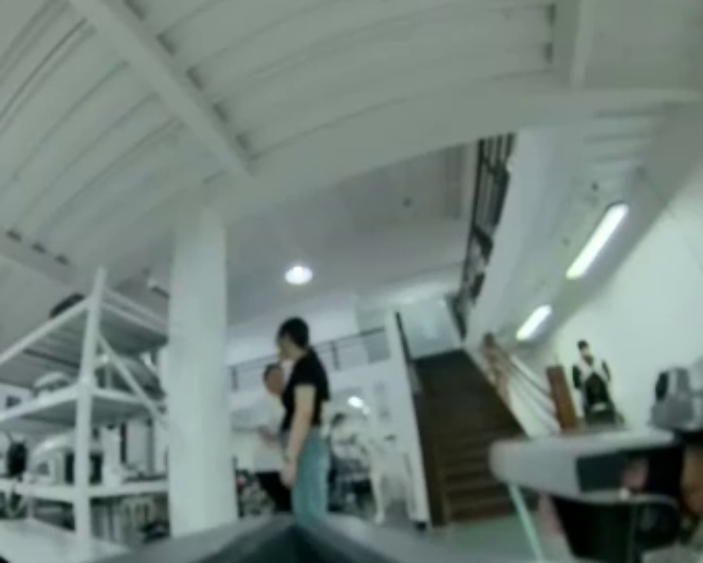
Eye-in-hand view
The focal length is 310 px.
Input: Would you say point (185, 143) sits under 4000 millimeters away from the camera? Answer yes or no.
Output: yes
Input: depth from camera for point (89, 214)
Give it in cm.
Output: It's about 183.4 centimeters away.
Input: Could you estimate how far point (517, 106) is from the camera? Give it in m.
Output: 1.814 meters from the camera.
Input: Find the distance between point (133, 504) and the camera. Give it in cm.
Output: 275.8 centimeters from the camera.
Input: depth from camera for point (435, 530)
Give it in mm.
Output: Maybe 2151 millimeters.
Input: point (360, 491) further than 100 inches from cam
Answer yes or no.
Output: yes
